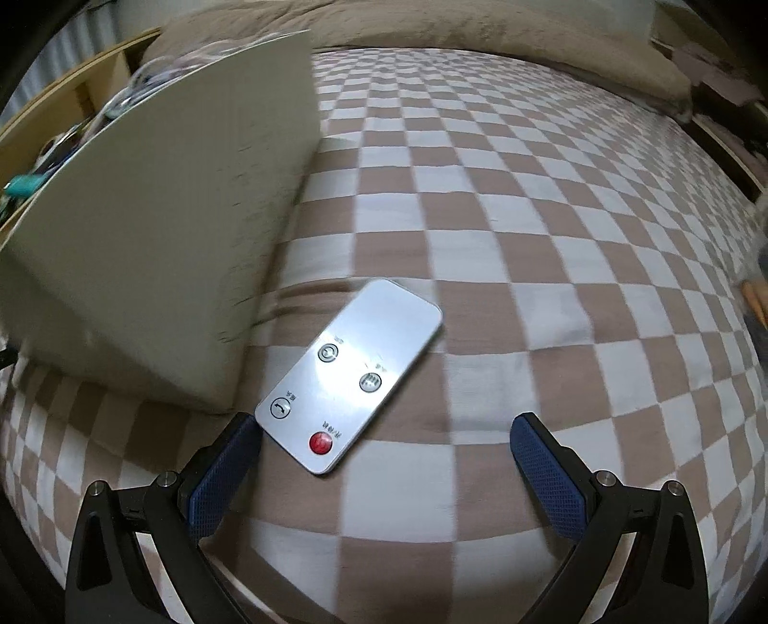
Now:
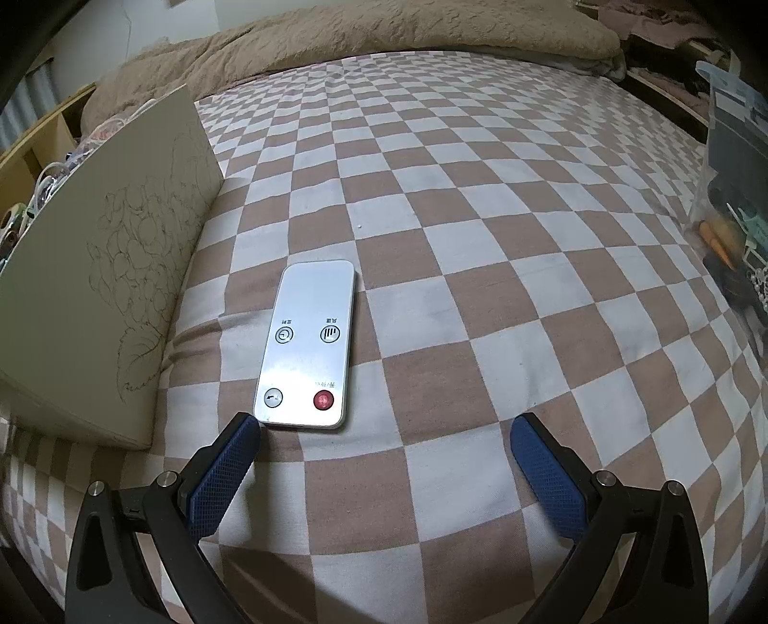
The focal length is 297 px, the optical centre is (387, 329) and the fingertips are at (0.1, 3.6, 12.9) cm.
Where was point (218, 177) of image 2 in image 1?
[318, 134]
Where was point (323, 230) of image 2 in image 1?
[456, 217]
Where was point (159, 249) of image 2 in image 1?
[262, 190]
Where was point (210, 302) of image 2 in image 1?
[331, 258]
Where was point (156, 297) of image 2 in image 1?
[260, 240]
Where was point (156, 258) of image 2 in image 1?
[260, 198]
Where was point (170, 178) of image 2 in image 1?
[272, 120]
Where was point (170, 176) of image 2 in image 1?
[272, 118]
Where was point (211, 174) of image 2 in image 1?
[314, 129]
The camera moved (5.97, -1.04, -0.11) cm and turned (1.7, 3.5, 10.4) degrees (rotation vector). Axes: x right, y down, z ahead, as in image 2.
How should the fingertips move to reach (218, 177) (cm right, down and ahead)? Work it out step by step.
In image 1: (318, 134)
Lens distortion: too large to triangulate
Depth by eye ≈ 22.6 cm
Right of the camera ≈ -16.4 cm
Down from the camera ≈ -14.8 cm
Offset = (right, down, depth) − fingertips = (-16.4, -14.8, 22.6) − (0.1, 3.6, 12.9) = (-16.5, -18.4, 9.7) cm
Between the fingers? no
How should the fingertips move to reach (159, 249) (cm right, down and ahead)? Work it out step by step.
In image 1: (262, 190)
Lens distortion: too large to triangulate
Depth by eye ≈ 14.5 cm
Right of the camera ≈ -14.8 cm
Down from the camera ≈ -5.2 cm
Offset = (right, down, depth) − fingertips = (-14.8, -5.2, 14.5) − (0.1, 3.6, 12.9) = (-14.9, -8.8, 1.6) cm
Between the fingers? no
